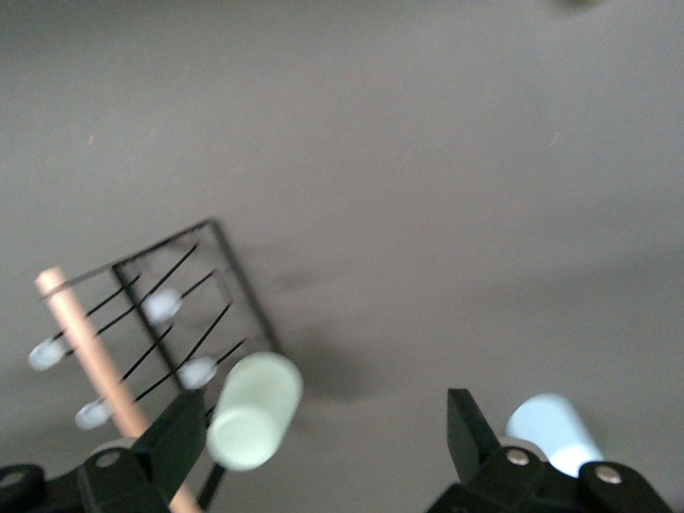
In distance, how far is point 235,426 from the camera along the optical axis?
1.120ft

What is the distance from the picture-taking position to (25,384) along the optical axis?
506 mm

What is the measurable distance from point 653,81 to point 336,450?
0.542 m

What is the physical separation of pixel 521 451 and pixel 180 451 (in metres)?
0.101

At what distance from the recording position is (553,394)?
0.496 m

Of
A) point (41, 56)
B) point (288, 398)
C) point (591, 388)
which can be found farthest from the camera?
point (591, 388)

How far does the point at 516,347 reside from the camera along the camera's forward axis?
0.483 metres

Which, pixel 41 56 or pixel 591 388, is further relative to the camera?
pixel 591 388

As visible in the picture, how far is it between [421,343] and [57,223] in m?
0.436

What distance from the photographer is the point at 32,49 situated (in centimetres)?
42.1

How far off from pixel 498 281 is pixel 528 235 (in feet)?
0.197

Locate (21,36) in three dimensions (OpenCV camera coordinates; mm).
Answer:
(-328, -225, 418)

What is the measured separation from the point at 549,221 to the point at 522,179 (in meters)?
0.058

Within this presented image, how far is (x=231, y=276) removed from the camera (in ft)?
1.541

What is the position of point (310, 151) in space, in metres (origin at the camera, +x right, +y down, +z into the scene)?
(-0.036, -0.113, 0.438)

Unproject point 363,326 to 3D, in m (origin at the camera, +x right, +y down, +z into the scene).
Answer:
(0.022, 0.079, 0.480)

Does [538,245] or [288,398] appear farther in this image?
[538,245]

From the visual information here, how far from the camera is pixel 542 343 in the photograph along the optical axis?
1.581ft

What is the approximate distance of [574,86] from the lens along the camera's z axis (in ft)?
1.377

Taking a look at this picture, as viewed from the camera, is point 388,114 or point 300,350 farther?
point 300,350

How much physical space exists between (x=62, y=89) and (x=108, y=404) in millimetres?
332

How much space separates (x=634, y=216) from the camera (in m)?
0.448

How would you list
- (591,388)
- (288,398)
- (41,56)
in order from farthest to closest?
(591,388)
(41,56)
(288,398)
